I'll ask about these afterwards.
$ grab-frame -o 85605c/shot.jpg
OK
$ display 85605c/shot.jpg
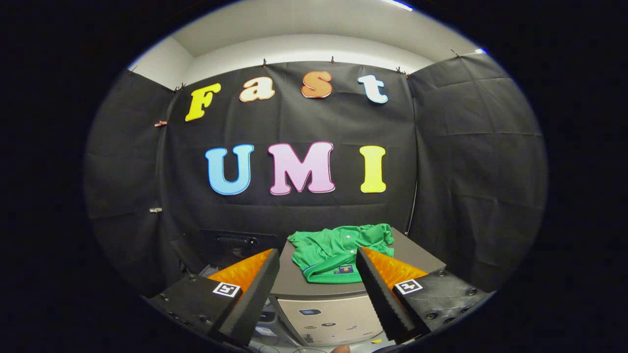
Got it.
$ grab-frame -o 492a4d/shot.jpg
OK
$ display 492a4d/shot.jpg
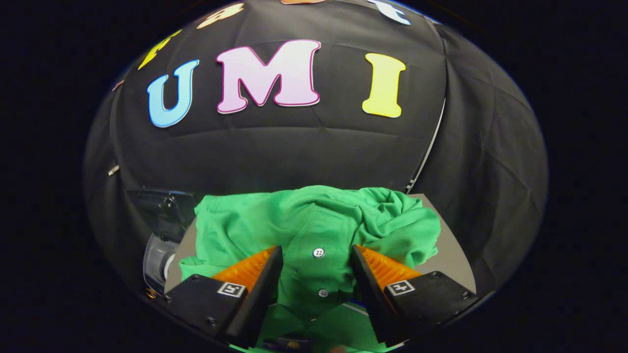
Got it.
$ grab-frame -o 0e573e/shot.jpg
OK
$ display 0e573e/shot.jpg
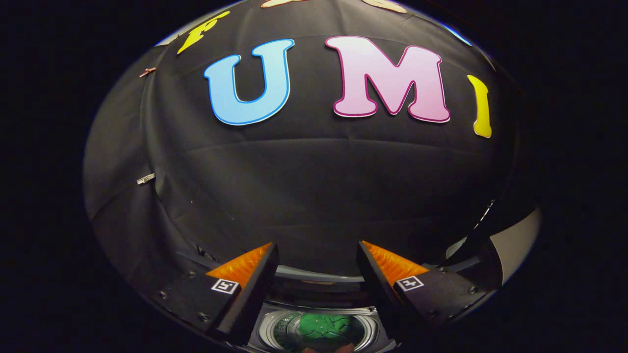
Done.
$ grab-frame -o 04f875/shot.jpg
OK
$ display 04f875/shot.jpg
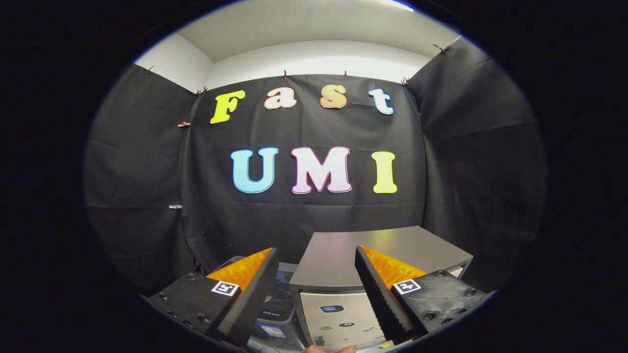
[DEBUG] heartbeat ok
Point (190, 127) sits 0.480 metres from the camera.
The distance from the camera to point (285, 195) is 0.492 metres.
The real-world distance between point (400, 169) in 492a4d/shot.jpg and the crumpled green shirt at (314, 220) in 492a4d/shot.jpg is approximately 0.623 metres.
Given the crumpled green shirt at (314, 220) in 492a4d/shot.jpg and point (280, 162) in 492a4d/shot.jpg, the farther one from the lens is point (280, 162) in 492a4d/shot.jpg.
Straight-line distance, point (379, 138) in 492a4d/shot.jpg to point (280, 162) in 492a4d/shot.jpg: 0.383 metres.
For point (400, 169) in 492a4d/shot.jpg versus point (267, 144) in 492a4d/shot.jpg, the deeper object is point (400, 169) in 492a4d/shot.jpg.
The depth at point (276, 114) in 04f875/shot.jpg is 0.498 metres.
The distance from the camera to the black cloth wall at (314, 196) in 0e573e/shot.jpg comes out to 0.491 metres.
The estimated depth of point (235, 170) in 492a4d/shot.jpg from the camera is 0.577 metres.
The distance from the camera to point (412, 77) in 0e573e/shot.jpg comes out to 0.292 metres.
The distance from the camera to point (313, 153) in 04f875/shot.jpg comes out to 0.494 metres.
